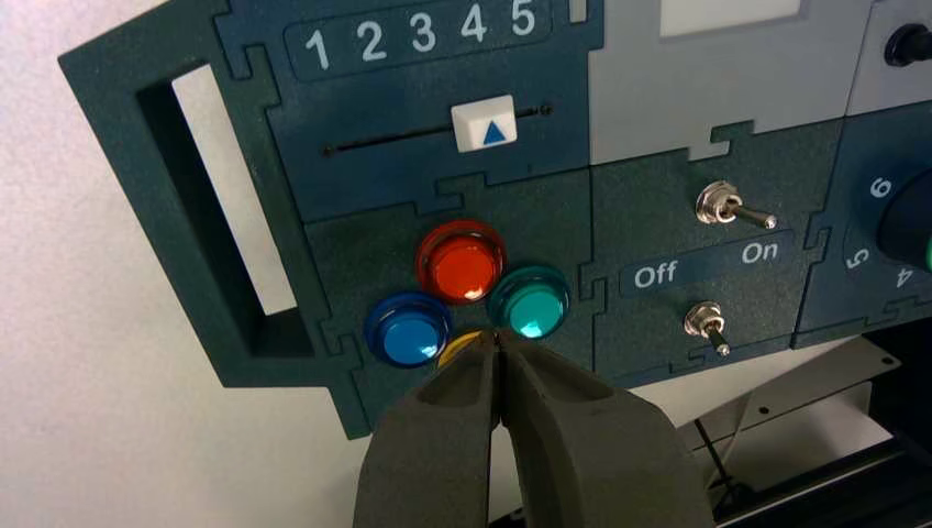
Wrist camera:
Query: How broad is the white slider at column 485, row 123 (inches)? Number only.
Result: 0.7
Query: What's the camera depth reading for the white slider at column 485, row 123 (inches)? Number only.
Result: 5.3
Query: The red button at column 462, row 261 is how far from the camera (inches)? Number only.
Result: 6.4
